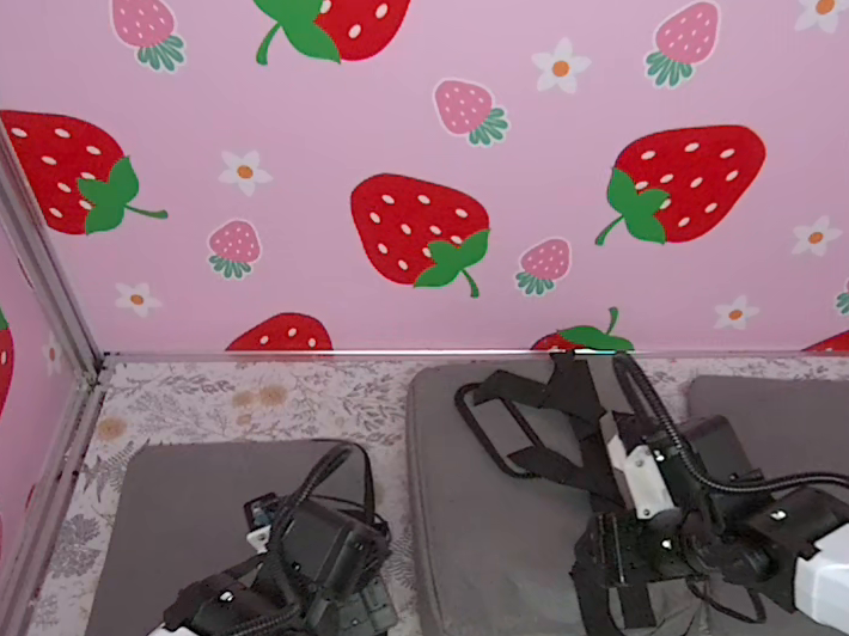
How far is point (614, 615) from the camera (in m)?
0.891
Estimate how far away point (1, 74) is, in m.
0.948
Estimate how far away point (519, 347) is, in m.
1.282
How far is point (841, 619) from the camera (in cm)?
57.4
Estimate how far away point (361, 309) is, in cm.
120.7
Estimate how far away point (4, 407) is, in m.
1.062
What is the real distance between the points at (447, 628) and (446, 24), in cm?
62.9
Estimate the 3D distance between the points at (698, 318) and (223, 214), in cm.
65.7
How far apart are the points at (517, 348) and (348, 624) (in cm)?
64.7
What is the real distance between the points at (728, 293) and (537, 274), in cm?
26.6
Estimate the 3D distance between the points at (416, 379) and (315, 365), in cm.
19.2
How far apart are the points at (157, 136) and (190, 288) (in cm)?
22.7
